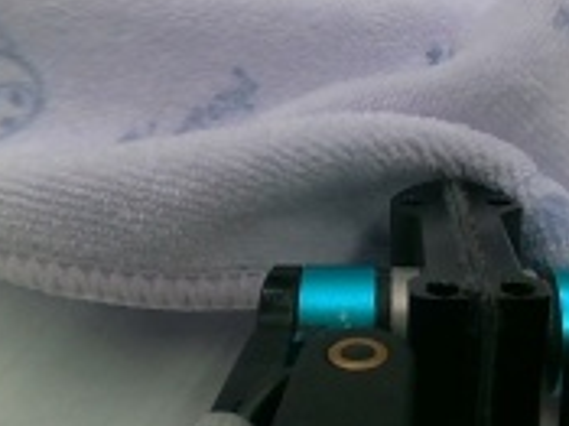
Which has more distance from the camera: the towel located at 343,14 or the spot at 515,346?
towel located at 343,14
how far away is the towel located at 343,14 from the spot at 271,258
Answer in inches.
2.0
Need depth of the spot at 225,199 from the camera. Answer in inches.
3.7
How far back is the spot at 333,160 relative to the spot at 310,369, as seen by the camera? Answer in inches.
0.9
